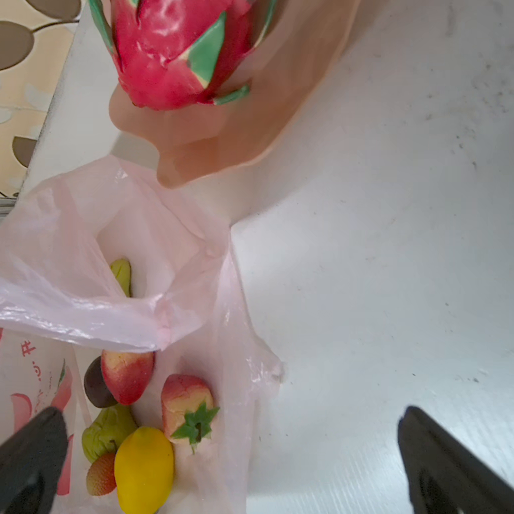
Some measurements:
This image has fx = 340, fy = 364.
**Question:** Would moving the strawberry at (187, 404) rightward in the camera view bring it horizontally closer to the pear?
(A) no
(B) yes
**Answer:** (A) no

**Question:** Which half of the frame is the worse place to drop a tool that must not touch the pear, left or right?
(A) left
(B) right
**Answer:** (A) left

**Question:** If the plum drifted to the left in the image and the strawberry at (187, 404) didn't move, would the two get closer horizontally?
(A) yes
(B) no
**Answer:** (B) no

**Question:** In a coordinate system for this image where y increases upward, would the lemon get a higher y value than the plum?
(A) no
(B) yes
**Answer:** (A) no

**Question:** Calling sorted(objects, key=lambda o: o.y) on pixel coordinates with y pointing down, which is last, the plum or the lemon?
(A) the plum
(B) the lemon
**Answer:** (B) the lemon

**Question:** In the camera's view, shifting the gripper which way, left or right, would narrow the sideways gap to the plum?
(A) left
(B) right
**Answer:** (A) left

